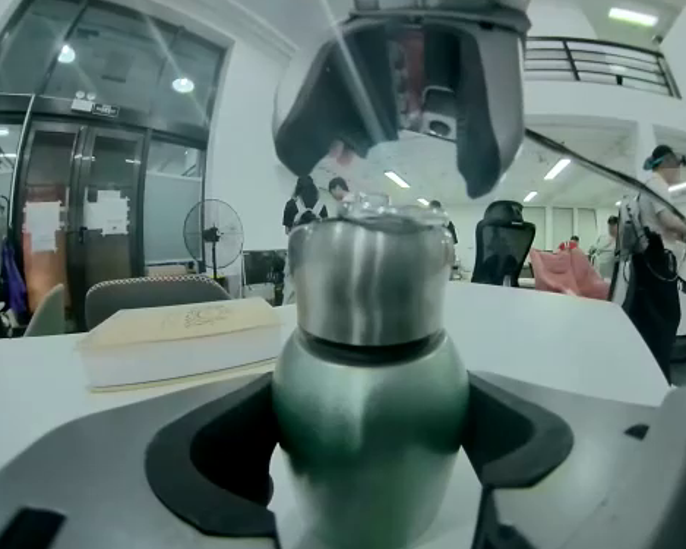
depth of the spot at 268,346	22.6 cm
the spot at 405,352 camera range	6.6 cm
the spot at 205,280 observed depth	40.9 cm
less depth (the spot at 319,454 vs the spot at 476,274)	the spot at 319,454
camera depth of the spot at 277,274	300.9 cm
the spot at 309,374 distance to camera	6.9 cm
